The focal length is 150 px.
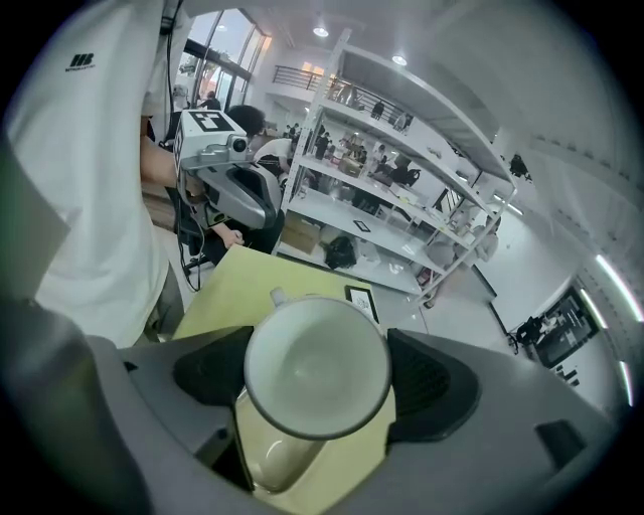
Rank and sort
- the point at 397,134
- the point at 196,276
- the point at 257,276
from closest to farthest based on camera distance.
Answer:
the point at 257,276 → the point at 397,134 → the point at 196,276

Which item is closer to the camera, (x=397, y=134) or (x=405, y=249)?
(x=397, y=134)

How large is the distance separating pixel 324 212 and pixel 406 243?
1.016 m

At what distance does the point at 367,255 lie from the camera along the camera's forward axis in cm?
156.0

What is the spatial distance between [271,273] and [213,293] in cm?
20.2

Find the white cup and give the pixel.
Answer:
[317,365]

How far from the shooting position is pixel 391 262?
208.8cm

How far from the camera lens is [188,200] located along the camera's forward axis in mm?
159

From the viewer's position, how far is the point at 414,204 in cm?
121.1

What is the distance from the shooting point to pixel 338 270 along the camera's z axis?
5.278ft

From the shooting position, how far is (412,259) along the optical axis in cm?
145.8

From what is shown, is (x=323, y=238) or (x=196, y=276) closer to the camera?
(x=196, y=276)

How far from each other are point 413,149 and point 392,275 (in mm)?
1486

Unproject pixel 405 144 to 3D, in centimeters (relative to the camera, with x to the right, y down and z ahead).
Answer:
(61.9, -80.0, 87.1)

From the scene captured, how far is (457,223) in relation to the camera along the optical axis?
4.292 ft

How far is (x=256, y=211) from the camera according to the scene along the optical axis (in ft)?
0.444

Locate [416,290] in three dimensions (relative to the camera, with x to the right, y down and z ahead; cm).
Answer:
(132.0, 49.7, 184.2)

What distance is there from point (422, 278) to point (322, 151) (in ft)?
7.254
